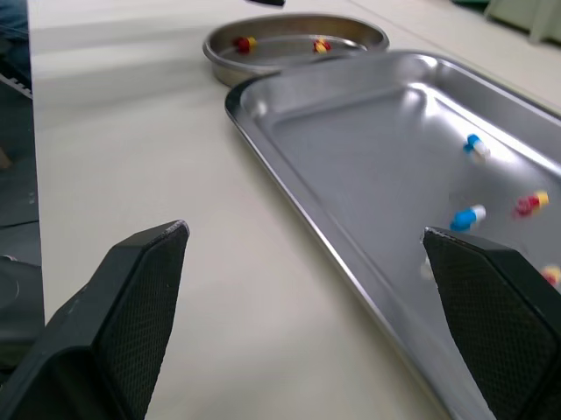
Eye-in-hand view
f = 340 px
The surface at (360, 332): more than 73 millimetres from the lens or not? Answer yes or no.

yes

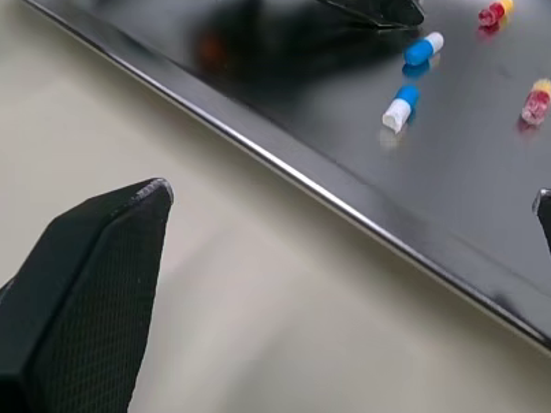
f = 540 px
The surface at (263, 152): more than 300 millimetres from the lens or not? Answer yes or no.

no

